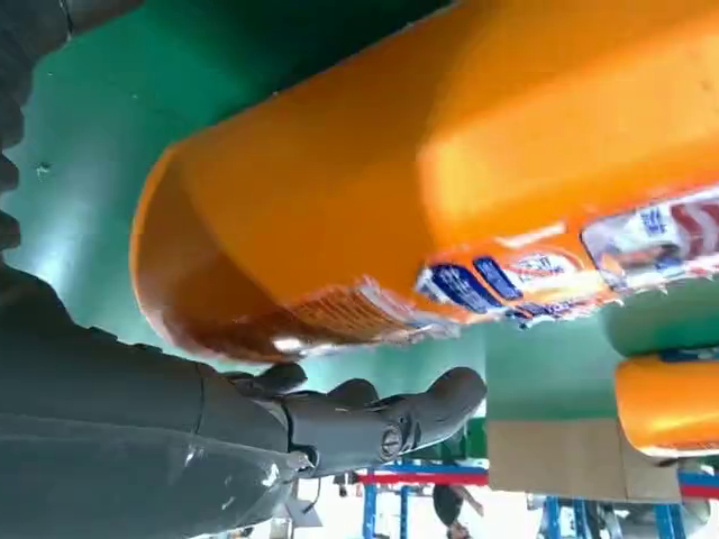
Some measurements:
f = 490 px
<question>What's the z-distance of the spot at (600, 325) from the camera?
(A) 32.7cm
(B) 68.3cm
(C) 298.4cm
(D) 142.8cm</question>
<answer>(A) 32.7cm</answer>
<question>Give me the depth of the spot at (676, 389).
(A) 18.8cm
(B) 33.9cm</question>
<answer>(B) 33.9cm</answer>
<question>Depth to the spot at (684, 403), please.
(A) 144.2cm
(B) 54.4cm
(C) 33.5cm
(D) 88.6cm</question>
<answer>(C) 33.5cm</answer>
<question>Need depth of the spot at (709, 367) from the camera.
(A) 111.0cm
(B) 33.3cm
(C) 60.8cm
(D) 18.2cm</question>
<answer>(B) 33.3cm</answer>
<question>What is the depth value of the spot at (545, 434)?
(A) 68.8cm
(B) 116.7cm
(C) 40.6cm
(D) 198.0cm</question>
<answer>(A) 68.8cm</answer>
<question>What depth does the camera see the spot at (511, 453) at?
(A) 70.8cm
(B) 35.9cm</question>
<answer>(A) 70.8cm</answer>
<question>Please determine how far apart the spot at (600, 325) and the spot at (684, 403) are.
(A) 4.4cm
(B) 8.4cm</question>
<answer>(B) 8.4cm</answer>
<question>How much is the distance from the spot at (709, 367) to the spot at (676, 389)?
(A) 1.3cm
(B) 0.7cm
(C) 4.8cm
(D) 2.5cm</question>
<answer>(D) 2.5cm</answer>
